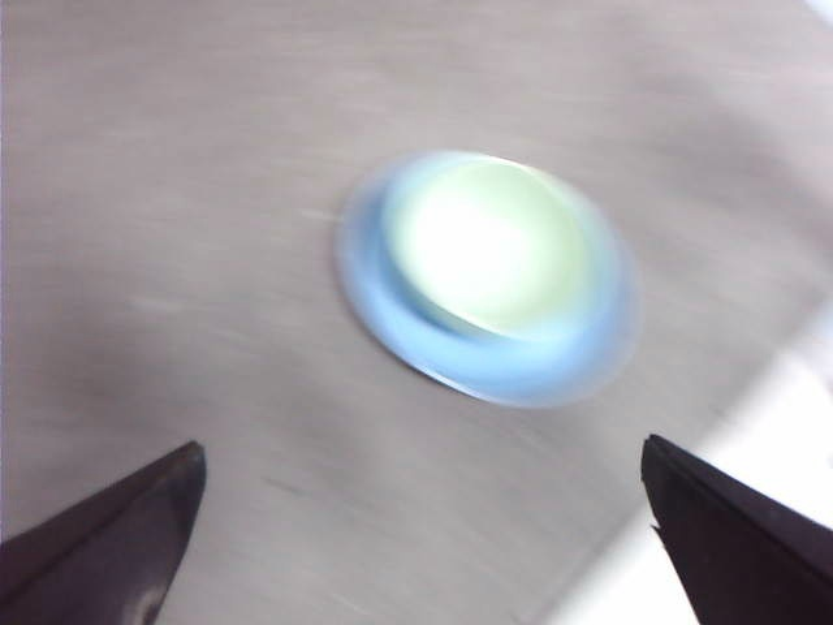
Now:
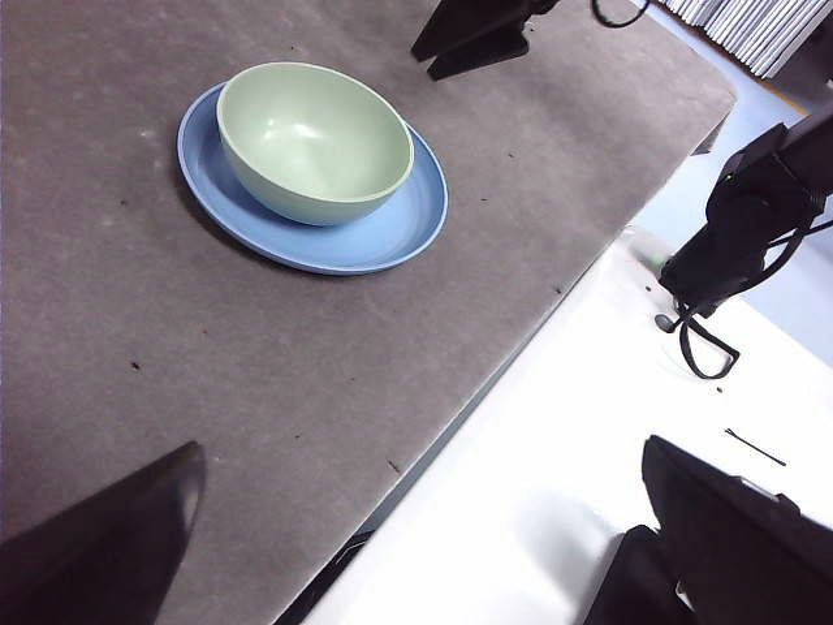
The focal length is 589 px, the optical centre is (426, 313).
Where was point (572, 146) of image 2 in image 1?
[770, 236]
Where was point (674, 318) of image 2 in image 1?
out of view
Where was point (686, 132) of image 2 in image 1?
out of view
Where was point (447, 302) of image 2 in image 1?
[609, 435]
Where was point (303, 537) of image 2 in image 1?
out of view
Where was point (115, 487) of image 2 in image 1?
on the gripper
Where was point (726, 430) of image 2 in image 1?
out of view
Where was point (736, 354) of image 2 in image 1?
out of view
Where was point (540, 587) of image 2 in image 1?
out of view
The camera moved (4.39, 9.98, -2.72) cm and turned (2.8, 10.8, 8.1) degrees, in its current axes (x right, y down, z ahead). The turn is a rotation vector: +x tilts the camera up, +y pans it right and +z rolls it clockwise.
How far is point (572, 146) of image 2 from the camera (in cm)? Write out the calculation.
In image 1: (770, 236)
Lens distortion: small
With the camera's turn undone = (770, 236) rotated by (-2.8, -10.8, -8.1) degrees = (622, 234)
Disparity in y = 234 - 146 = 88 px
Pixels from centre = 234 - 313 = -79 px
Depth = (focal length * move down - pixels from centre * move ahead) / disparity = (589 * 9.98 - (-79) * (-2.72)) / 88 = (5878.22 - 214.88) / 88 = 5663.34 / 88 = 64.4 cm
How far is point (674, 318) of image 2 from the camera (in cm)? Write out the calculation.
In image 1: out of view, so can't triangulate
Depth ~ 53.4 cm
